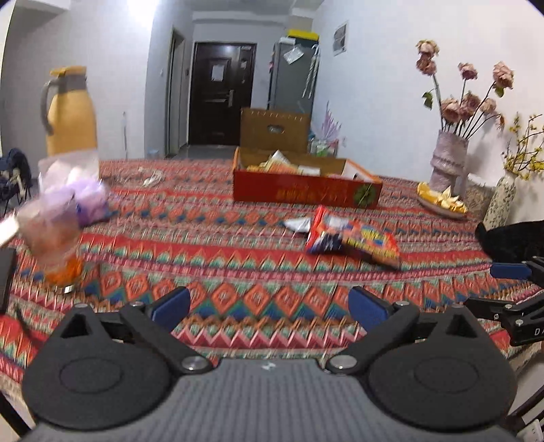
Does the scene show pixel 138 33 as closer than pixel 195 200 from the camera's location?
No

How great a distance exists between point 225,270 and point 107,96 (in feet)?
10.026

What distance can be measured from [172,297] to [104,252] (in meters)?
0.274

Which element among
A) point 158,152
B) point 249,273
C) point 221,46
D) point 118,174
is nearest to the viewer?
point 249,273

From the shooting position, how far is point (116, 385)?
0.138 feet

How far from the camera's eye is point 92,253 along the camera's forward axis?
1.002ft

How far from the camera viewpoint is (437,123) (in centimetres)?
92.9

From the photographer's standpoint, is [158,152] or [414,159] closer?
[414,159]

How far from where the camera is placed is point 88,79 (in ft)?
6.709

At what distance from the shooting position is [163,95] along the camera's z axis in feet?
9.734

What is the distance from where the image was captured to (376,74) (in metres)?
1.431

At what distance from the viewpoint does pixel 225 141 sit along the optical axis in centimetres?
479.2

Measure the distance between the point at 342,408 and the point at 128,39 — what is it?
3273 millimetres

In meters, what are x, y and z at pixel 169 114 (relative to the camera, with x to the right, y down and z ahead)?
(-1.583, -1.759, 3.493)

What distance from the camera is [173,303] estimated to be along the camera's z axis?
4.52 inches

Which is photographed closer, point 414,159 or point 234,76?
point 414,159

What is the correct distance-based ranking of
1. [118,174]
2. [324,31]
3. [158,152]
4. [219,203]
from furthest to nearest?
[158,152] > [324,31] > [118,174] > [219,203]

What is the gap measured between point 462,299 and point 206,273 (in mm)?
377

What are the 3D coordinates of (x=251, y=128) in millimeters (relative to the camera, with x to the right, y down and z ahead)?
(-103, -542, 1336)

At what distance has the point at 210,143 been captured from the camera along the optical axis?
4.765m

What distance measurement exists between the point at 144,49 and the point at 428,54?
2.783 m

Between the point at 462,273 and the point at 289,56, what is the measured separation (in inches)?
126.51

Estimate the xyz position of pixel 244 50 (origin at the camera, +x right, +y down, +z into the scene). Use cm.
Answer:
(-48.9, -334.4, 397.6)
